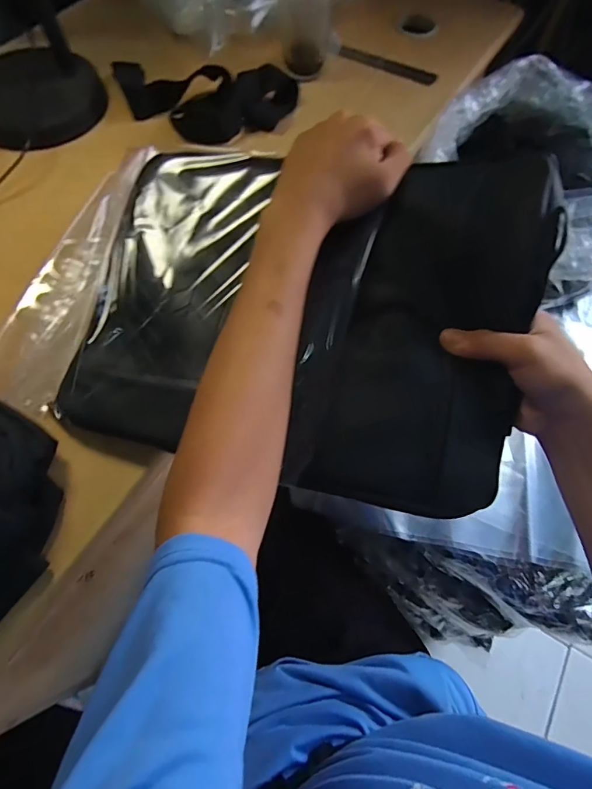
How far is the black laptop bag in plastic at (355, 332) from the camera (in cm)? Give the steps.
Edges: (57, 393), (519, 393)
Actual size ≈ 37.2 cm
Apparent size = 519 − 57 = 462 px
Focal length ≈ 420 px
Depth = focal length × actual size ÷ apparent size = 420 × 37.2 ÷ 462 = 33.8 cm
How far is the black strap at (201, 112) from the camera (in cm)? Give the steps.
Edges: (120, 89), (299, 91)
Actual size ≈ 22.0 cm
Apparent size = √((299 − 120)² + (91 − 89)²) = 179 px
Depth = focal length × actual size ÷ apparent size = 420 × 22.0 ÷ 179 = 51.6 cm
